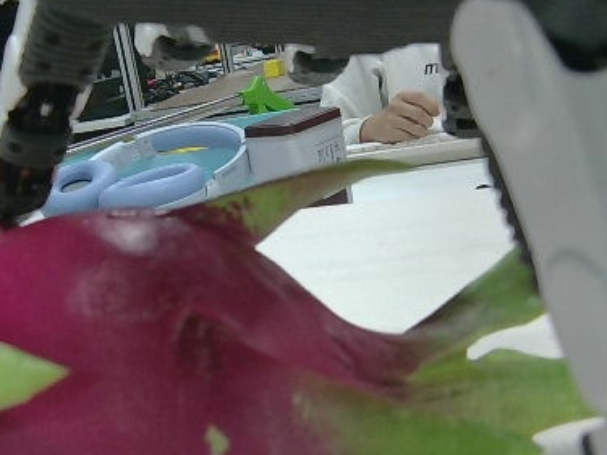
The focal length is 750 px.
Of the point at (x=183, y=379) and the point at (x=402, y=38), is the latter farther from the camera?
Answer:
No.
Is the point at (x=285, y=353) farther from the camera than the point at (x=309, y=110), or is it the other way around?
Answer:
The point at (x=309, y=110) is the more distant one.
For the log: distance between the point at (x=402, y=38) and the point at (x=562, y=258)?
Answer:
1.7 in or so.
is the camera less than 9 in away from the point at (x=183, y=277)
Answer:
Yes.
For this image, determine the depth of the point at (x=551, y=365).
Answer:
That's 6.5 in.
